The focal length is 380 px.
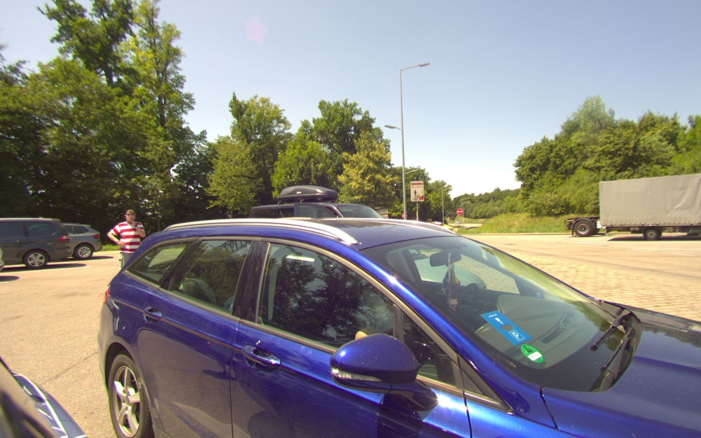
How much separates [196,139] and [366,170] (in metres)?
25.8

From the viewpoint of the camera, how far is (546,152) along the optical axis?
1806 inches

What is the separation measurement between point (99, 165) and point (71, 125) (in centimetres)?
298

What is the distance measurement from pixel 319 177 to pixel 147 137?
14402 millimetres

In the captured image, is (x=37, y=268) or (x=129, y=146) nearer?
(x=37, y=268)

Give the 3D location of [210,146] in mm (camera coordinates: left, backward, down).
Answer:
(17725, -47474, -8850)

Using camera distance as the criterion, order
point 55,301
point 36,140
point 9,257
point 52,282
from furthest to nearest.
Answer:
point 36,140 > point 9,257 > point 52,282 > point 55,301

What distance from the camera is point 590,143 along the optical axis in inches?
1780

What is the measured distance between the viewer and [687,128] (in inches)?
1549

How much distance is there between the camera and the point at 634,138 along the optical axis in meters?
35.4

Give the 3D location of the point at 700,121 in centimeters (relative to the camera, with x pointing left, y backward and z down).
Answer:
(-3392, -3687, -919)

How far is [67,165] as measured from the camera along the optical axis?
82.1 feet

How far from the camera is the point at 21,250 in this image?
1227 centimetres

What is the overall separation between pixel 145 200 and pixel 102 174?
440 cm

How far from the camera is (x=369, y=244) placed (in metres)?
2.49

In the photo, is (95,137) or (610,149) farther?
(610,149)

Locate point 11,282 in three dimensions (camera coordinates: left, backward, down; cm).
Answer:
(906, -998, 164)

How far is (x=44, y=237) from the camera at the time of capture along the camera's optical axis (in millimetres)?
12735

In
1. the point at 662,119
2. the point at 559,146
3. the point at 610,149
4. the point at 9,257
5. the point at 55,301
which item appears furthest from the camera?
the point at 559,146

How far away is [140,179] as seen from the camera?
2540cm

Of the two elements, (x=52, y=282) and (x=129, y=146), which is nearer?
(x=52, y=282)

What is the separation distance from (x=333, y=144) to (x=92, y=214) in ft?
159

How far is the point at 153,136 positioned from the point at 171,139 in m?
5.00
